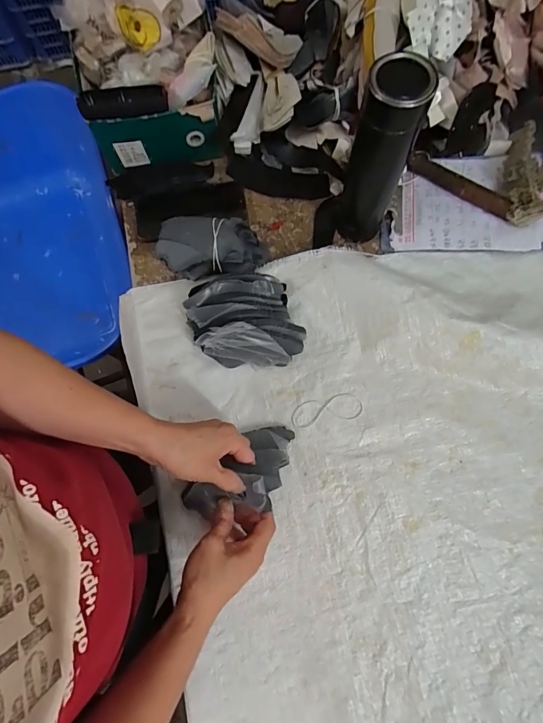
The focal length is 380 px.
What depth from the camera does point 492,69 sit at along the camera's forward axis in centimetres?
51.6

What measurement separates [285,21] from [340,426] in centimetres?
63.2

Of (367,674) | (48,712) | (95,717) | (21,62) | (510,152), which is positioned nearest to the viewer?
(48,712)

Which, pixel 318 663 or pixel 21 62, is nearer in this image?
pixel 318 663

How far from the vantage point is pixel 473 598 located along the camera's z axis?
43.4 cm

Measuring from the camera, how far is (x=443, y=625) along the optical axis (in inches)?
16.83

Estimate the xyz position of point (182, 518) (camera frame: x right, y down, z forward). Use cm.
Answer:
(-11.0, 19.4, 46.5)

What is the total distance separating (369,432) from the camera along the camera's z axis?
484 millimetres

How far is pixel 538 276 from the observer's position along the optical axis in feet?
1.716

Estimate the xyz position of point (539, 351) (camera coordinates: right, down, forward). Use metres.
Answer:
(0.337, -0.012, 0.474)

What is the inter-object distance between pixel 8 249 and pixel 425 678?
107.0 centimetres

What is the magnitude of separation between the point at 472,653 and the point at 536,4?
0.817 m

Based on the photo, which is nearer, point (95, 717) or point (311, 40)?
point (95, 717)

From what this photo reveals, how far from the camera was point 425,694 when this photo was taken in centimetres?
41.1

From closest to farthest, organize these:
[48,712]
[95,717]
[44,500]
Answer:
[48,712], [44,500], [95,717]

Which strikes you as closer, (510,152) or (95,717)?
(95,717)

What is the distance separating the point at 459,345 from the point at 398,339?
0.075 metres

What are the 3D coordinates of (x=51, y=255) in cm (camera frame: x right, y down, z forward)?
(-48.8, -23.6, 84.1)

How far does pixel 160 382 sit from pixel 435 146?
559 millimetres

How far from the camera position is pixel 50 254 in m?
0.842

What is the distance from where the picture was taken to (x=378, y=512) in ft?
1.508

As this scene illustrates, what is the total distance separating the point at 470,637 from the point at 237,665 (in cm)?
26.5

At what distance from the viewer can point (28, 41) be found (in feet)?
4.775
